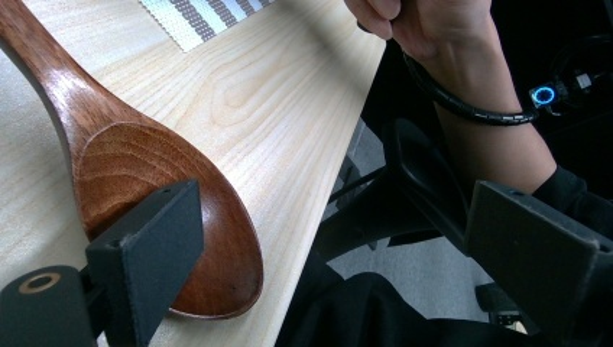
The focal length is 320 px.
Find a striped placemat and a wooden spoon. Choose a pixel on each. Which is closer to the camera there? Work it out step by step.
Striped placemat: pixel (193, 19), depth ≈ 14.0 cm
Wooden spoon: pixel (129, 156), depth ≈ 7.7 cm
Depths: 7.7 < 14.0
Closer: wooden spoon
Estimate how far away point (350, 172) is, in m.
1.508
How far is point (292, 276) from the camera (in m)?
0.130
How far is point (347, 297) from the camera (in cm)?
24.9
